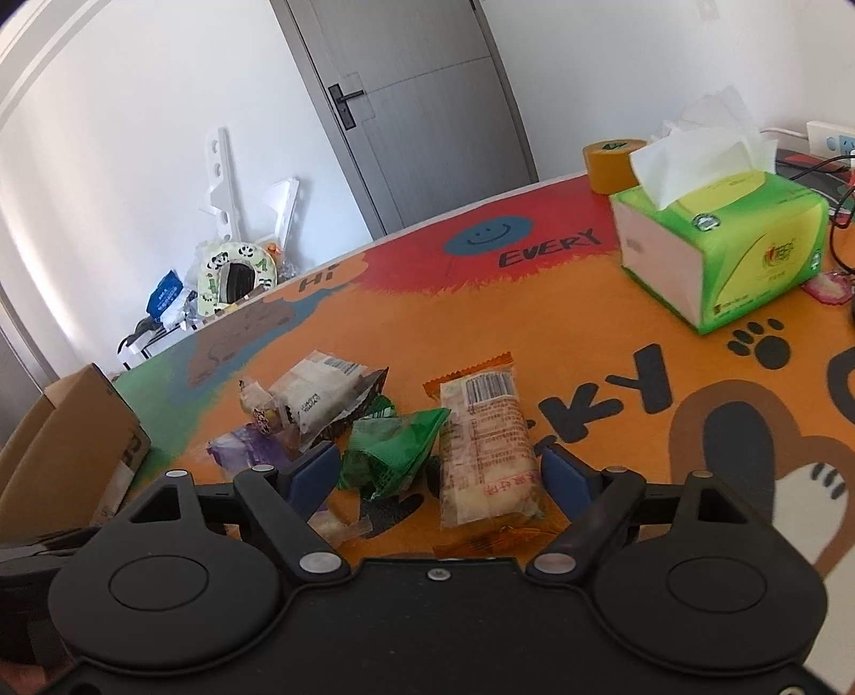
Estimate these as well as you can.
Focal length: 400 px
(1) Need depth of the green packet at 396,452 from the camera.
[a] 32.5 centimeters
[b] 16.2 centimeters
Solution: [b]
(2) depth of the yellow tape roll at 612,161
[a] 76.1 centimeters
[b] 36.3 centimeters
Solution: [b]
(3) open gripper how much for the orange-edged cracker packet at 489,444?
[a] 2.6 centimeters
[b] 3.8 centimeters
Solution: [b]
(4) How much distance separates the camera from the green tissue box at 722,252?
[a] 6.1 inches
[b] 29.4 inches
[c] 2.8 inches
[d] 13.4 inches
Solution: [a]
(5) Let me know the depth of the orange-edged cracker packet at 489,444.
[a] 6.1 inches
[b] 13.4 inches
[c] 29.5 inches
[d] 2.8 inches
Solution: [a]
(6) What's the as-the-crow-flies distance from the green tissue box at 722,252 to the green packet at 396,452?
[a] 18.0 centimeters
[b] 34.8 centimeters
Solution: [a]
